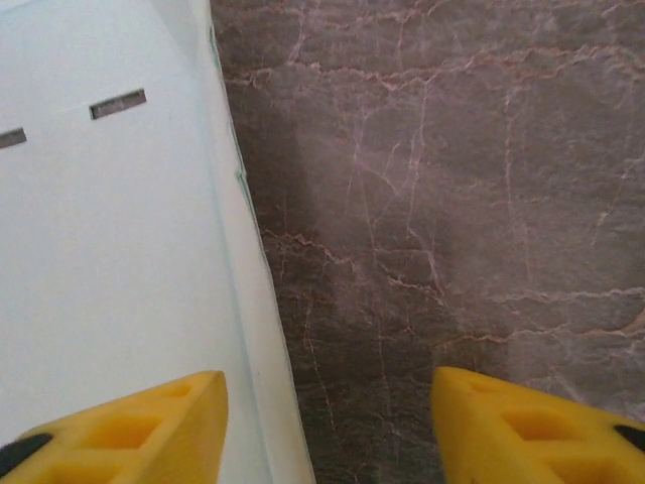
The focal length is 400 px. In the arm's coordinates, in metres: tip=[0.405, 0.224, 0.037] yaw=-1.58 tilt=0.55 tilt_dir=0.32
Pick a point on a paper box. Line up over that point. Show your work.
Paper box: at (112, 262)
Going straight down, the gripper lands at: (339, 368)
Error right in the image ≈ -0.072 m
Error up in the image ≈ 0.029 m
Image right, in the arm's axes = (cos(yaw), sin(yaw)) = (cos(-1.58), sin(-1.58)) = (-0.009, -1.000)
Image up, in the arm's axes = (-sin(yaw), cos(yaw)) = (1.000, -0.009)
Move = error right × image right + error up × image up = -0.072 × (-0.009, -1.000) + 0.029 × (1.000, -0.009) = (0.030, 0.072) m
Goal = tip + move = (0.405, 0.224) + (0.030, 0.072) = (0.435, 0.296) m
Distance to move = √(0.030² + 0.072²) = 0.078 m
Already lined up (within 0.02 m)? 0.078 ≥ 0.02, so no
